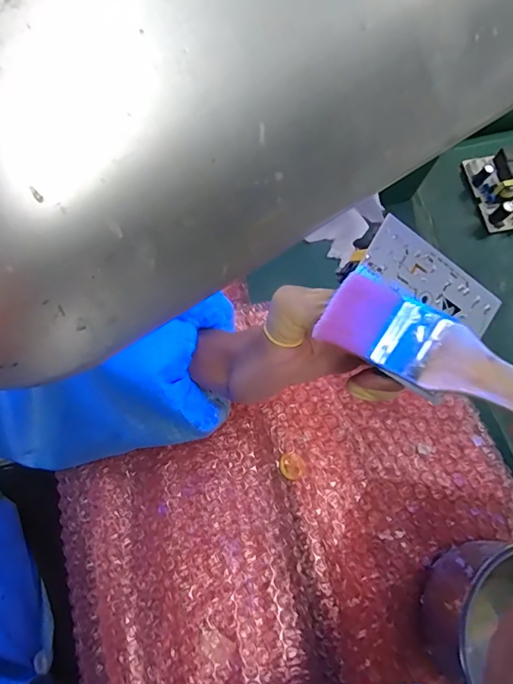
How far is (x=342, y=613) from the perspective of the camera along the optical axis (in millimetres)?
308

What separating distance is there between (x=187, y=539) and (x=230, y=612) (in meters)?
0.06

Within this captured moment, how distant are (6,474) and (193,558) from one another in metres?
0.29

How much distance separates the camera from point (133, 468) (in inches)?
13.08

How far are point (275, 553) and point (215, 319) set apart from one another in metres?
0.18

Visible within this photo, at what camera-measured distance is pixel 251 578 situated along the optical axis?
1.015ft

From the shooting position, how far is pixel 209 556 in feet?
1.02

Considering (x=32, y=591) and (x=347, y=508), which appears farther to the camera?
(x=32, y=591)

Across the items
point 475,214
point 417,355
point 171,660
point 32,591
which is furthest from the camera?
point 475,214

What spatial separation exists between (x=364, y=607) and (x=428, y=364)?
0.22m

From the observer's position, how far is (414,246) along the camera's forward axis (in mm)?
219

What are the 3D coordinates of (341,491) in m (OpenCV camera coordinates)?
(0.061, 0.113, 0.327)

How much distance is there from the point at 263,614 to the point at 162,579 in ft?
0.25

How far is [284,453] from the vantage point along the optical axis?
338mm

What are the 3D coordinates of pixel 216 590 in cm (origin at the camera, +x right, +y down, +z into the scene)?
(-3.0, 18.2, 30.5)

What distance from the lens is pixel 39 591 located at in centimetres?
38.1

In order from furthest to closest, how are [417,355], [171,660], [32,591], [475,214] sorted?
[475,214] > [32,591] > [171,660] > [417,355]

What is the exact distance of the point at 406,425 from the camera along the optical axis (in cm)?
35.1

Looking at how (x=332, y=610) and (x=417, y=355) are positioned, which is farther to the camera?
(x=332, y=610)

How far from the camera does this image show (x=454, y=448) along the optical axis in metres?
0.35

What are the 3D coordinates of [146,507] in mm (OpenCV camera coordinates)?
(-85, 130, 322)

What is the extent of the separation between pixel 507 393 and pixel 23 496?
0.50 m
